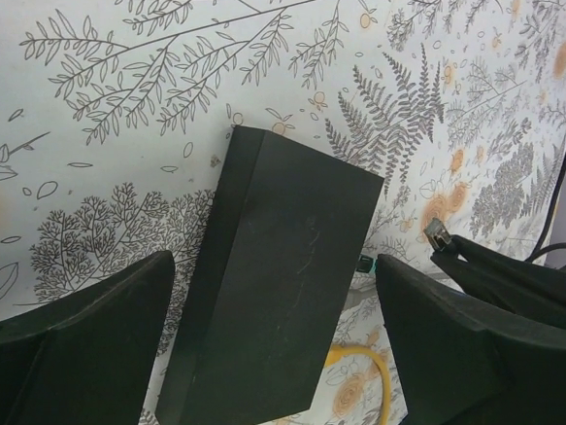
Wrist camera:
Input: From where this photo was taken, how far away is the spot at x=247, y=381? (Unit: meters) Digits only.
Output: 0.203
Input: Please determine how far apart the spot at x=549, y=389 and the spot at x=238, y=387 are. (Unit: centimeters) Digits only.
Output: 17.1
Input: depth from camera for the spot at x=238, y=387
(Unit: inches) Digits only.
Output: 7.9
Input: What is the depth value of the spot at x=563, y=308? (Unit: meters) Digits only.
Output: 0.204
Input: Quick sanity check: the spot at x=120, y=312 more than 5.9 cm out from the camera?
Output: Yes.
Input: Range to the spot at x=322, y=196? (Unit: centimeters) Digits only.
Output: 20.4
